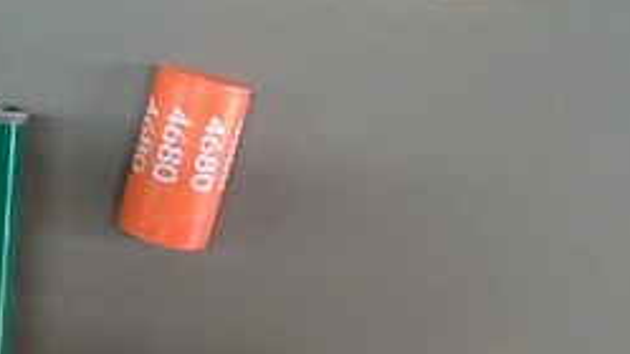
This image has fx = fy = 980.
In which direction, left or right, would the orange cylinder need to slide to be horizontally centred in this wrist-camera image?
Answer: Right
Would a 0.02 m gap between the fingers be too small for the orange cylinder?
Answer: Yep
